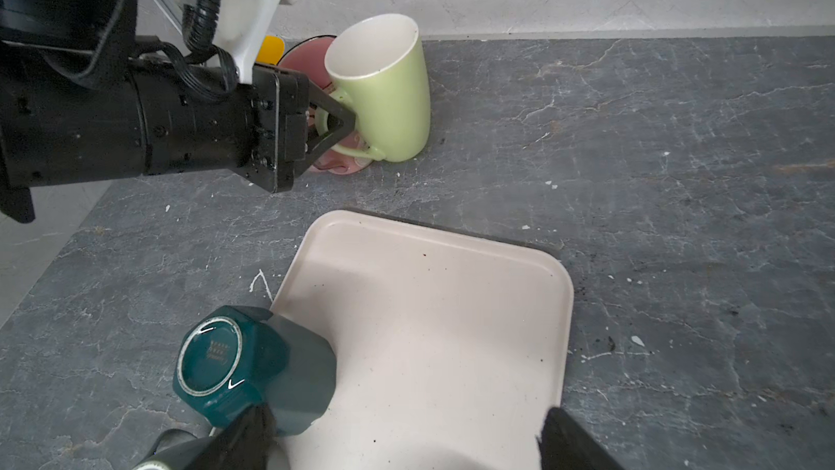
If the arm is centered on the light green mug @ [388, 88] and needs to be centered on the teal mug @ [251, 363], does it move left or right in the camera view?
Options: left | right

left

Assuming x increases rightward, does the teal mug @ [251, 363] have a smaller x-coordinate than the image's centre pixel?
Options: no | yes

yes

